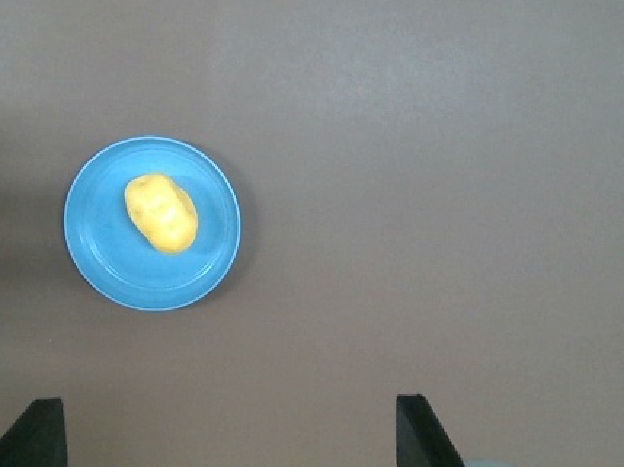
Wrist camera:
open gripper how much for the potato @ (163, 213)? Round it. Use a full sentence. The potato @ (163, 213) is roughly 6 centimeters across.
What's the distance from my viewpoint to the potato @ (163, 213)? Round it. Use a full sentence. The potato @ (163, 213) has a depth from the camera of 60 centimeters.
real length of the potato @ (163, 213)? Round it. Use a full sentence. End to end, the potato @ (163, 213) spans about 9 centimeters.
